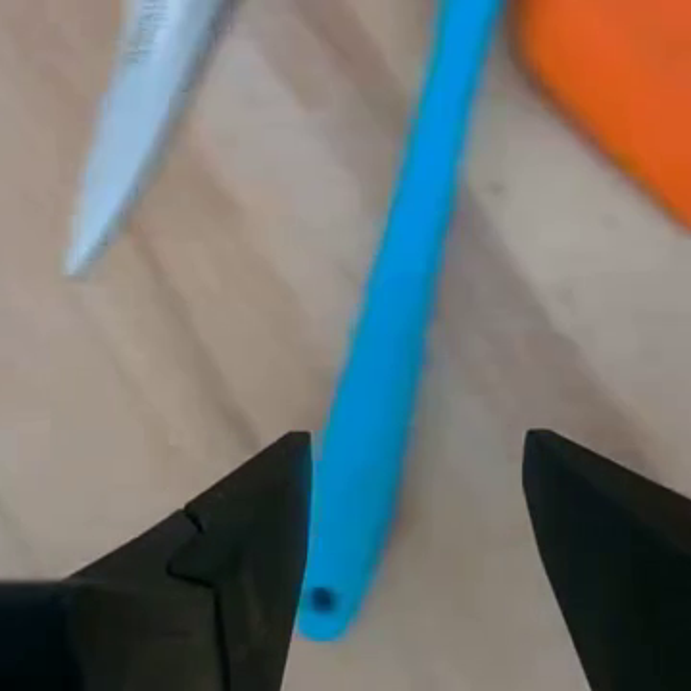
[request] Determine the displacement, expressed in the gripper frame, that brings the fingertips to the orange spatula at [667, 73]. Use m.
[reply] Right: 0.05 metres / up: 0.06 metres / forward: 0.03 metres
